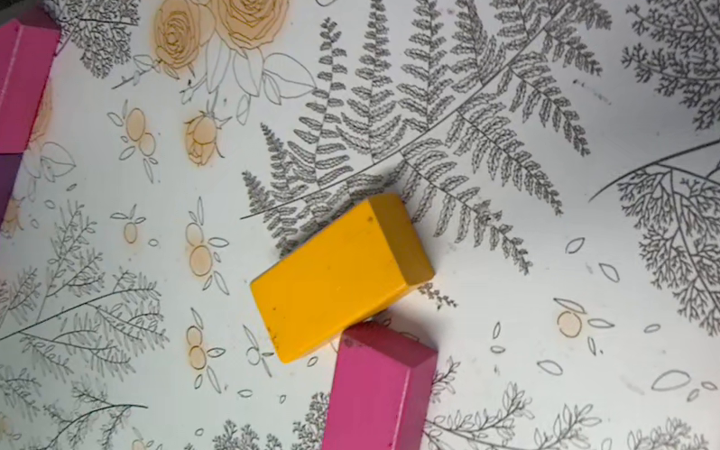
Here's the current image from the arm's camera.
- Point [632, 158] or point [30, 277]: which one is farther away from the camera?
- Point [30, 277].
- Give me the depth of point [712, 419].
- 0.144 metres.
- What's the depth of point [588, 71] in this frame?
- 0.156 metres.
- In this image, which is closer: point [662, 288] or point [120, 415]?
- Point [662, 288].
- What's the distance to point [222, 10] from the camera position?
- 0.248 metres.
